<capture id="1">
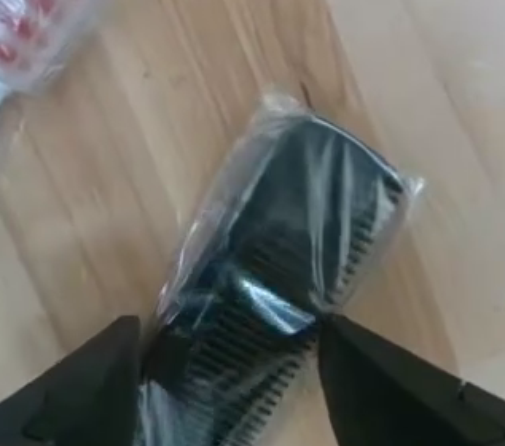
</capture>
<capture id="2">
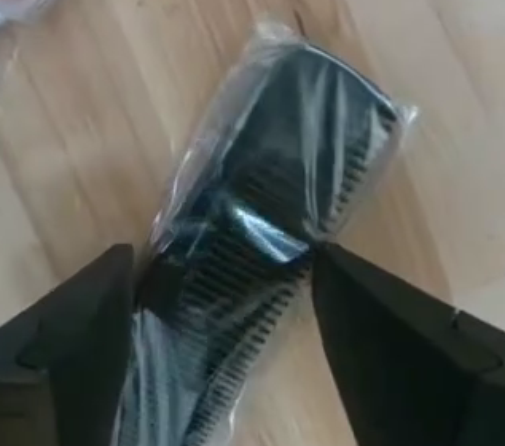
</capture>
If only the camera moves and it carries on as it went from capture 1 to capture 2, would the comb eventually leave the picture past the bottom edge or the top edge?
the top edge

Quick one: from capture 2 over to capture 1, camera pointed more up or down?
up

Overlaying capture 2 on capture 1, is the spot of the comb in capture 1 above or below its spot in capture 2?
below

